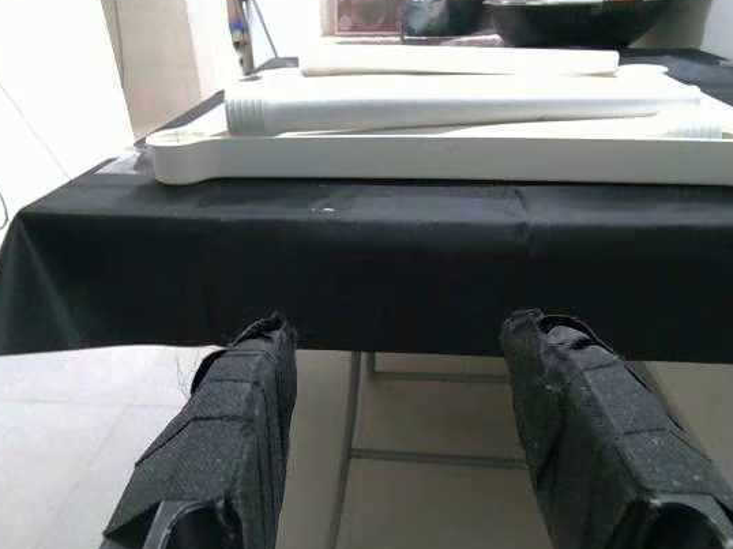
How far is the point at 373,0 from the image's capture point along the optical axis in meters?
1.442

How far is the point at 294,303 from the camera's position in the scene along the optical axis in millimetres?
412

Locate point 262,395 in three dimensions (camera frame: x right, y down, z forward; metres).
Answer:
(-0.014, 0.017, 0.075)

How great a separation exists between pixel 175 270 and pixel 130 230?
0.044m

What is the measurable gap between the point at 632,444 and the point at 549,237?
32.4 cm

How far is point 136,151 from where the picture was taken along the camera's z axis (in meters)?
0.561

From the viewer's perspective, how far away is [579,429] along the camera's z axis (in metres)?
0.072

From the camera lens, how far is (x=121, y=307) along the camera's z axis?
43.4 cm

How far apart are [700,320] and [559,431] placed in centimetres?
36.1

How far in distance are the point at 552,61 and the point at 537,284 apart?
426 millimetres

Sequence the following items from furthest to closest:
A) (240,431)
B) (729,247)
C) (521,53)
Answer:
(521,53) → (729,247) → (240,431)

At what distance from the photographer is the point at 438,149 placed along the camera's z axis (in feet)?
1.442

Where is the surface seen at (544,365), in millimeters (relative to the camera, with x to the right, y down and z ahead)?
(27, 14, 83)

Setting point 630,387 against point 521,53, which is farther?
point 521,53

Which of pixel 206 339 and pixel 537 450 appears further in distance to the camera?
pixel 206 339

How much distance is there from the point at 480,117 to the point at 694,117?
0.166 m

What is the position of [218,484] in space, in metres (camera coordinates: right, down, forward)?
(-0.016, 0.023, 0.060)

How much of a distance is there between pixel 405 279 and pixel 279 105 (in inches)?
7.14

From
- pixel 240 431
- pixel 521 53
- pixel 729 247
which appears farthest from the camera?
pixel 521 53

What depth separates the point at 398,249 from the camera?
1.262ft

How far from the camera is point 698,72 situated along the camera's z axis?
838mm

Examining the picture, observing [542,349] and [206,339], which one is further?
[206,339]

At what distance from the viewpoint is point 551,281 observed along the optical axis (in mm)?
380
